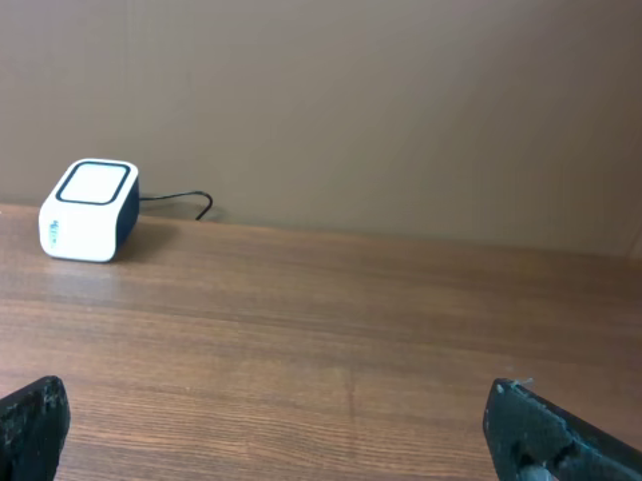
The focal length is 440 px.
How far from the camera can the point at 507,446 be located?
0.091 metres

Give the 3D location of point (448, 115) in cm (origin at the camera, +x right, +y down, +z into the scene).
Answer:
(16.9, -16.8, 59.9)

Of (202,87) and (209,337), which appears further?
(202,87)

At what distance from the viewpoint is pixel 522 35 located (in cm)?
56.4

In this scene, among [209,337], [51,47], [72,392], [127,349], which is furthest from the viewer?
[51,47]

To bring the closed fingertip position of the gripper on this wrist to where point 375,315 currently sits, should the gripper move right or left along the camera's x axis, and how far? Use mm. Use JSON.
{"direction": "right", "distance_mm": 65}

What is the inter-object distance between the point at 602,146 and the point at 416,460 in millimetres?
533

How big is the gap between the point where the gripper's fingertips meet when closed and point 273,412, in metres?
0.250

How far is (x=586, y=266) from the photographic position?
65.0 centimetres

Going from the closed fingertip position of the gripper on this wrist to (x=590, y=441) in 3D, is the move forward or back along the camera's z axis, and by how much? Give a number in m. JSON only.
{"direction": "back", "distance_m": 0.024}

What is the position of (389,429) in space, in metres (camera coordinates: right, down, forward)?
(0.050, 0.141, 0.329)

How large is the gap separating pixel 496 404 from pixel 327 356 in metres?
0.308

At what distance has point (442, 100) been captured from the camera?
590 millimetres

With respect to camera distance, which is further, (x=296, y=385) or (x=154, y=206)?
(x=154, y=206)

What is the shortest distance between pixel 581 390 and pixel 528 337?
0.073m

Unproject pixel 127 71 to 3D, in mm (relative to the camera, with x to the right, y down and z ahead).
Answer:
(-254, -223, 545)

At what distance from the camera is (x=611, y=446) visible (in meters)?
0.069

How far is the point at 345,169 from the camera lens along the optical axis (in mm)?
621

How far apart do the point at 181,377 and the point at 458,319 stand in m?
0.293

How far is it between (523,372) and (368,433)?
178 millimetres

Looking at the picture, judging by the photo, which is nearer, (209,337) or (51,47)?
(209,337)

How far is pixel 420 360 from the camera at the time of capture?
408 millimetres

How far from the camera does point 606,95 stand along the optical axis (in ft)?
1.974

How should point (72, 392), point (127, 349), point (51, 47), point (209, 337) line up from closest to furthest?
1. point (72, 392)
2. point (127, 349)
3. point (209, 337)
4. point (51, 47)

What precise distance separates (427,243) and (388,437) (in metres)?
0.371

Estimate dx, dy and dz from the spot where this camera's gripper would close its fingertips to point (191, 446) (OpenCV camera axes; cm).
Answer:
(-7.8, 10.6, 19.2)

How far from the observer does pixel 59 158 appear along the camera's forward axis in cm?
58.5
